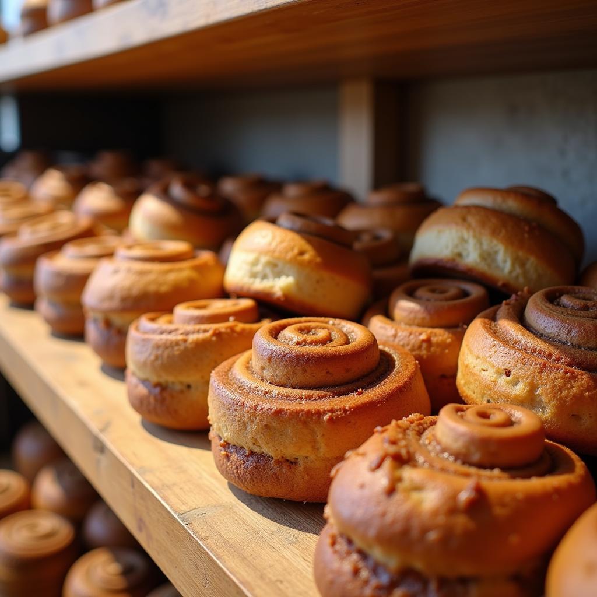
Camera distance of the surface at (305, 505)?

Approximately 45.6 centimeters

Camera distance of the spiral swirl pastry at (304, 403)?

Approximately 42.6 centimeters

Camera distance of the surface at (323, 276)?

Approximately 53.2 centimeters

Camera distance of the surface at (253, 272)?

Approximately 54.8 centimeters

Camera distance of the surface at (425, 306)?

Approximately 49.9 centimeters

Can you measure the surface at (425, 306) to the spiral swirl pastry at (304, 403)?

Approximately 10.4 centimeters

